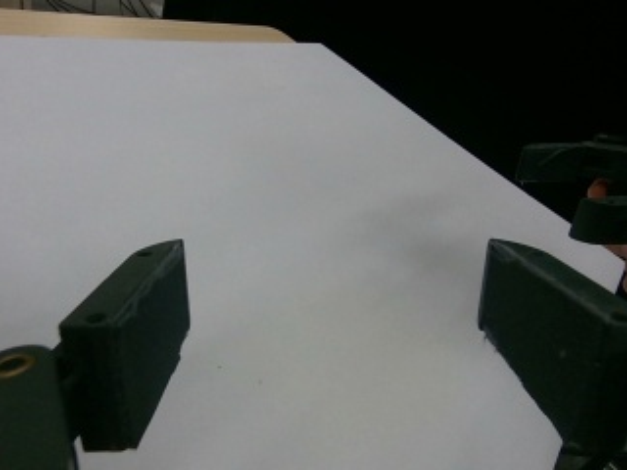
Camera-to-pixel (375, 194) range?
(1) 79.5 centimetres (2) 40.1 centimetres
(2)
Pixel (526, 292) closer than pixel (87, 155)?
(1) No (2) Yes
(2)
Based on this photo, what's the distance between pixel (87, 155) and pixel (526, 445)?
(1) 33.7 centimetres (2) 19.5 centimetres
(1)
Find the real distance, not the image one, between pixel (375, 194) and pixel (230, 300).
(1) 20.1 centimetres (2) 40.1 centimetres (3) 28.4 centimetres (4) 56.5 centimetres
(1)
